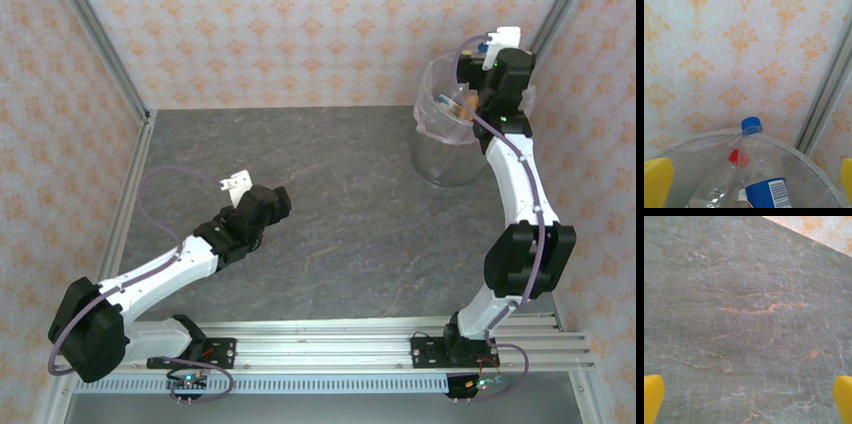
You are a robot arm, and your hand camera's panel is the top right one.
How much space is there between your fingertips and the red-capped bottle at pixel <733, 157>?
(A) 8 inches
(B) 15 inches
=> (A)
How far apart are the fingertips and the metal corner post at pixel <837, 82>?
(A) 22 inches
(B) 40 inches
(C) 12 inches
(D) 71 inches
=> (C)
